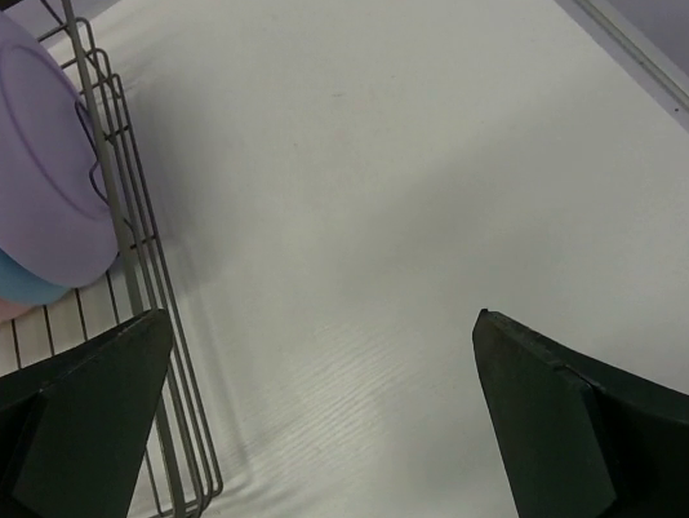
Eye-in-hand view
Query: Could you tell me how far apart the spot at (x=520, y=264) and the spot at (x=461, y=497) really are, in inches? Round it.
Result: Looks like 6 in.
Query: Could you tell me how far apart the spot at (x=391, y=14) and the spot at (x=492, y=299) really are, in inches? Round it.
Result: Looks like 10 in.
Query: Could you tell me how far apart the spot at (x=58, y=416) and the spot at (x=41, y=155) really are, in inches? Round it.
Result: Looks like 11 in.
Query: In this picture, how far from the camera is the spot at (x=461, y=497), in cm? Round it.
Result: That's 31 cm.
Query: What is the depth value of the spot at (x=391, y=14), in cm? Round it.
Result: 42 cm from the camera.
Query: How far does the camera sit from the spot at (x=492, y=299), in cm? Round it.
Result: 33 cm.
